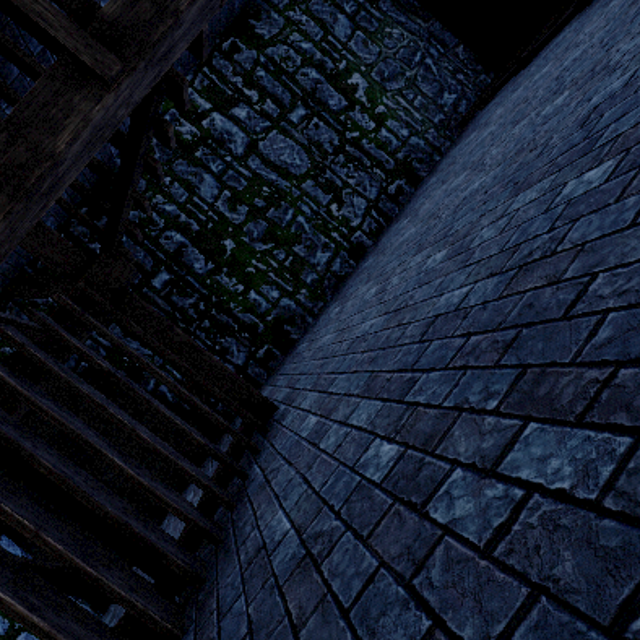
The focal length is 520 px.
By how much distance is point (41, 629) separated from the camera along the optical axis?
212 cm

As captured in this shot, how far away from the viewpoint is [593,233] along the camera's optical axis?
6.53 feet

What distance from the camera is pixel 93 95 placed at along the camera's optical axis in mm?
2739

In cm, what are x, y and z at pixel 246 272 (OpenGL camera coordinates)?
(-121, 74, -839)

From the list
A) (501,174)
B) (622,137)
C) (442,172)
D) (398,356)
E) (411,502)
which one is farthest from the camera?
(442,172)

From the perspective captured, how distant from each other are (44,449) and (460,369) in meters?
2.48

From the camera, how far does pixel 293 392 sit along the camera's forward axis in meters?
5.12

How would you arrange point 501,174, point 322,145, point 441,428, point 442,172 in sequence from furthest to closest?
1. point 322,145
2. point 442,172
3. point 501,174
4. point 441,428

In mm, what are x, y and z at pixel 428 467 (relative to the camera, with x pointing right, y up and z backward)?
(352, -491, -1718)

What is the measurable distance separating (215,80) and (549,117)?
6141mm

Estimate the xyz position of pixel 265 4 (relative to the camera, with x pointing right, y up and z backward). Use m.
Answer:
(-0.93, 5.07, -8.96)

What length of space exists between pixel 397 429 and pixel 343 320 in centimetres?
347

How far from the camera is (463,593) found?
3.77ft

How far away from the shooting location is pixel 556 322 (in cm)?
173

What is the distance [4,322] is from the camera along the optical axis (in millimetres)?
3637

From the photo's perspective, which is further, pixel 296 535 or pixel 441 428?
pixel 296 535

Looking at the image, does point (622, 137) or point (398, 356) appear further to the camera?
point (398, 356)

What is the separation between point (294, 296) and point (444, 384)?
256 inches

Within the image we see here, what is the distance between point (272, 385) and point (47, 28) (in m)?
5.02

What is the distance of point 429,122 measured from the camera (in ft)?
30.7

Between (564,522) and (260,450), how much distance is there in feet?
11.6

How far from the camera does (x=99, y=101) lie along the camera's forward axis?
274 centimetres
